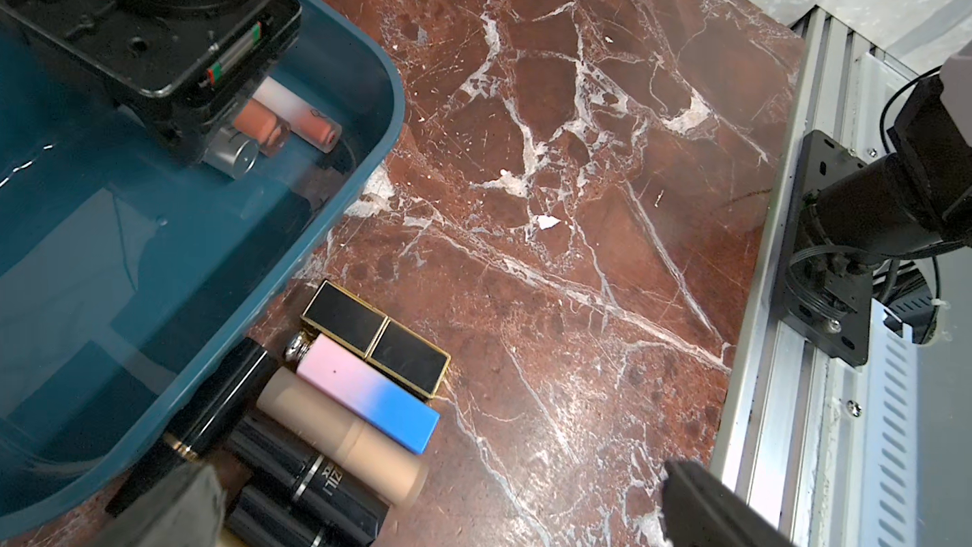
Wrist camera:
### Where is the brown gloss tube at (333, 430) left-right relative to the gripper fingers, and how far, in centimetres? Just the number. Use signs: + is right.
-4.7

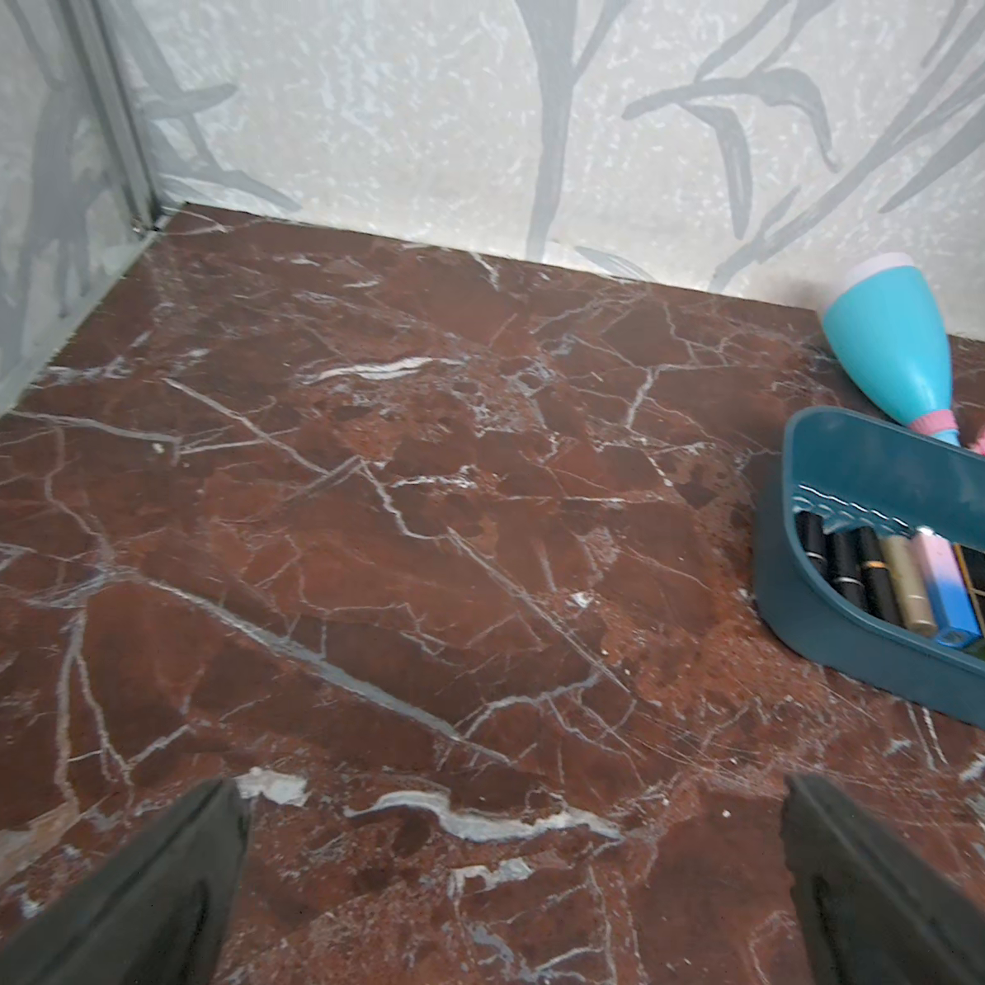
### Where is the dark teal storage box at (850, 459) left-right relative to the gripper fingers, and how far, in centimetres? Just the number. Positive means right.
+24.4

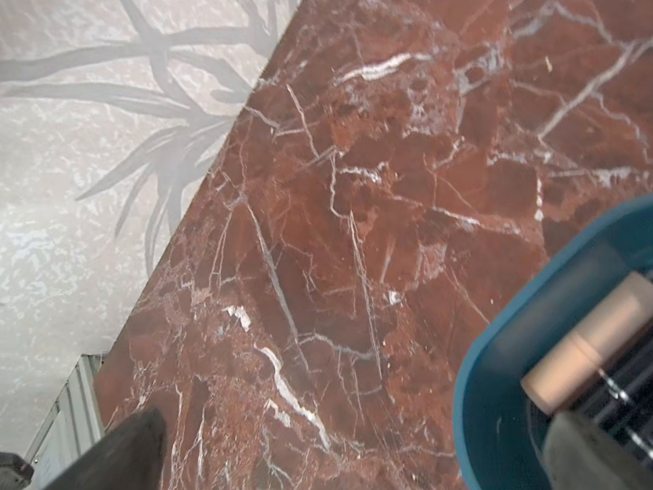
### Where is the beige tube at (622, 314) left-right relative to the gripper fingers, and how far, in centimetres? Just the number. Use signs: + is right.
+13.6

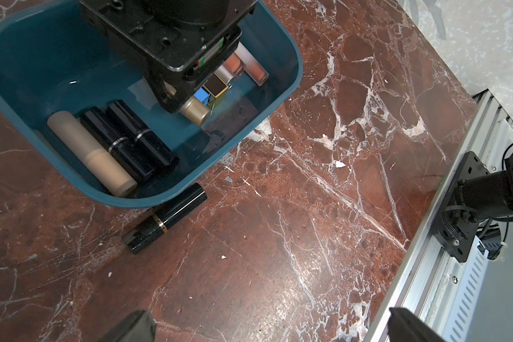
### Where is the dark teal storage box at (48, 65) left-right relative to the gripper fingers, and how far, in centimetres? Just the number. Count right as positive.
-18.8

